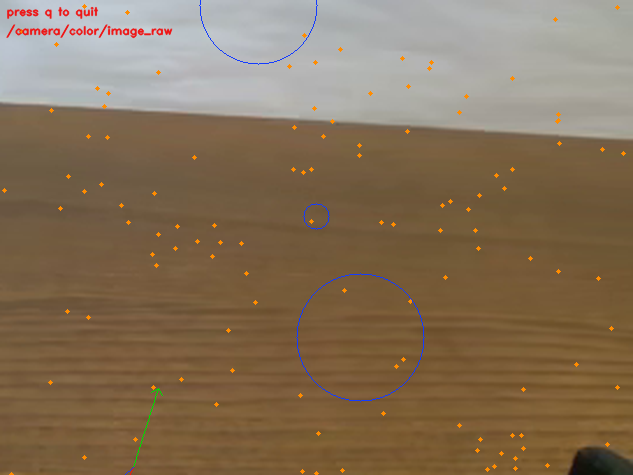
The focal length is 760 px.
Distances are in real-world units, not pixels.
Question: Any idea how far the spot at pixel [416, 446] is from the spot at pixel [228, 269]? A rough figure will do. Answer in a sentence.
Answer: It comes to 6 inches.

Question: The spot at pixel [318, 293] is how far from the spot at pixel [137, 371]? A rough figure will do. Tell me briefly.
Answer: Roughly 5 inches in a straight line.

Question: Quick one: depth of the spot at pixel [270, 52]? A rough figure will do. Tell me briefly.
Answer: Maybe 24 inches.

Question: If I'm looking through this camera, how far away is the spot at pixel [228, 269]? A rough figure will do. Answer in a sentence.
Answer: It's roughly 17 inches from the lens.

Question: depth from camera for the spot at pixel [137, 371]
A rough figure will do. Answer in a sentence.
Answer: I'd estimate 14 inches.

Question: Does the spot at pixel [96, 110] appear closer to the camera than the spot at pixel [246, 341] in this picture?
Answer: no

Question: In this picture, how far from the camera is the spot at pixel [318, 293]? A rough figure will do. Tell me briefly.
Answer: 17 inches, roughly.

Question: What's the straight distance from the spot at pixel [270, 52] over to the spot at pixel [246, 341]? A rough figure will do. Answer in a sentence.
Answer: That's roughly 12 inches.

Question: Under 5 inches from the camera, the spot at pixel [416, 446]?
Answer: no

